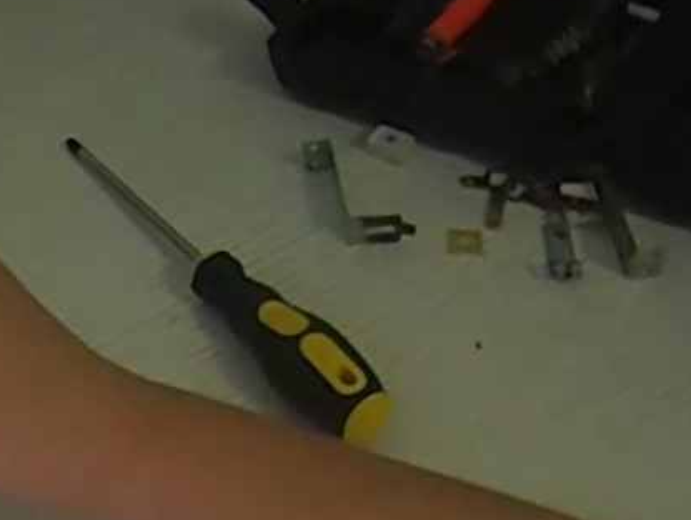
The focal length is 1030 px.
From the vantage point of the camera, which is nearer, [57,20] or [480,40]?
[480,40]

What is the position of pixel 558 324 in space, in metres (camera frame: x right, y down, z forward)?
(0.084, 0.026, 0.421)

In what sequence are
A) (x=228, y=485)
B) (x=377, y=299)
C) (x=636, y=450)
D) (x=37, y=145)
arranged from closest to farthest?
(x=228, y=485)
(x=636, y=450)
(x=377, y=299)
(x=37, y=145)

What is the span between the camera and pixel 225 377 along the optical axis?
404 mm

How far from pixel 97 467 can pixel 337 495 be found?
6.4cm

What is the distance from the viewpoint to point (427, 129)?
0.500 metres

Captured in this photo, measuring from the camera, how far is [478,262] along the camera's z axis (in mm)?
444

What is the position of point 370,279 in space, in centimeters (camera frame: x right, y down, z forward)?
(1.0, 0.8, 43.7)

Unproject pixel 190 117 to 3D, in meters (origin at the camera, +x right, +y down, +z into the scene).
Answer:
(-0.077, -0.070, 0.506)

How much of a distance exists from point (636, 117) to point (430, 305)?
13.9cm

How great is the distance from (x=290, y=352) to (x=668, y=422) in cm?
13.9

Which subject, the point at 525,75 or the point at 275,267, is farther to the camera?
the point at 525,75

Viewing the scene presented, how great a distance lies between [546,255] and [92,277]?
0.196 meters

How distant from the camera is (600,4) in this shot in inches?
21.74

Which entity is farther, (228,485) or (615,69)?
(615,69)

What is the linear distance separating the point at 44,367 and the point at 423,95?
300 millimetres

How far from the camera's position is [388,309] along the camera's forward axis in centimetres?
42.6

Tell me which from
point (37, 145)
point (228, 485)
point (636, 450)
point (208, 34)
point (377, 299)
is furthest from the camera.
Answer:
point (208, 34)

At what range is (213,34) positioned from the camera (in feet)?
1.826

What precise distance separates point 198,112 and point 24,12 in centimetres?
15.4

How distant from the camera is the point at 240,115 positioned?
50.9 centimetres

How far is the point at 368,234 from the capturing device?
44.7 cm

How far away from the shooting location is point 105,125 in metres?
0.502
